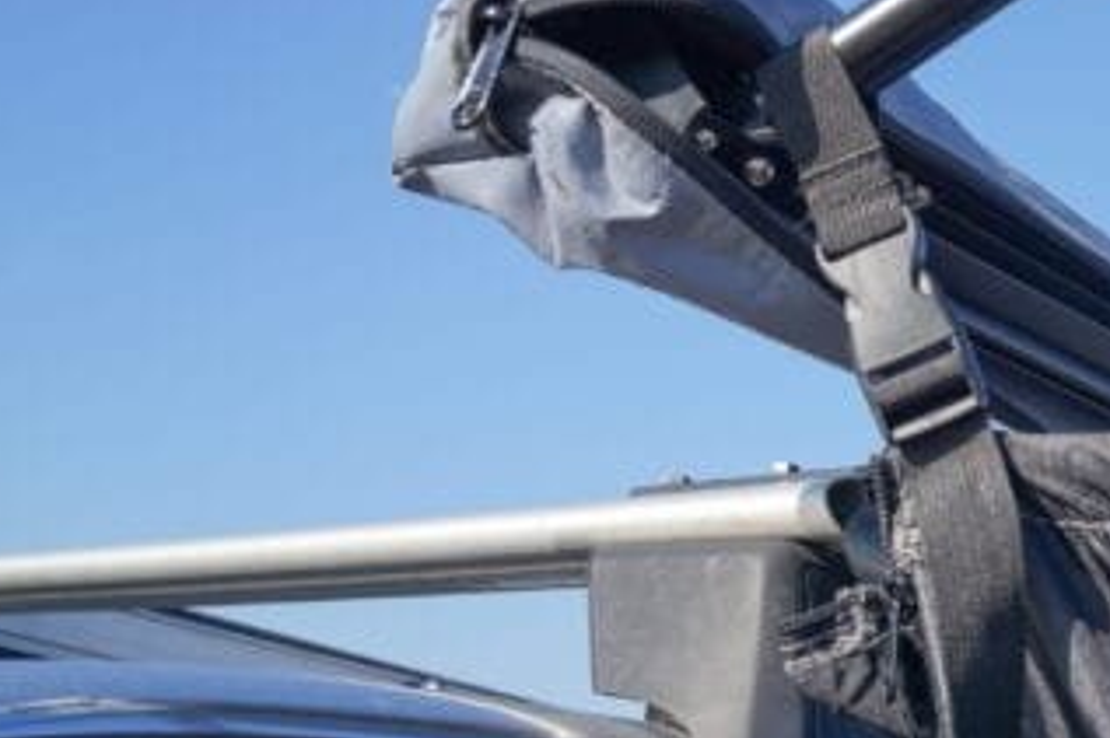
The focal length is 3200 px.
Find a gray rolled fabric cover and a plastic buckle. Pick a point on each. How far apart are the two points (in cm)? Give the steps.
Gray rolled fabric cover: at (632, 173), depth ≈ 117.1 cm
Plastic buckle: at (905, 337), depth ≈ 106.7 cm
Offset across the image ≈ 11.8 cm
Depth offset = 117.1 − 106.7 = 10.4 cm
Distance = √(offset across the image² + depth offset²) = √(11.8² + 10.4²) = 15.7 cm
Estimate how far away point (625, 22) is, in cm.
119.6
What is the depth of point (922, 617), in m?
1.068
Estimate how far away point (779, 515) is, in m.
1.263
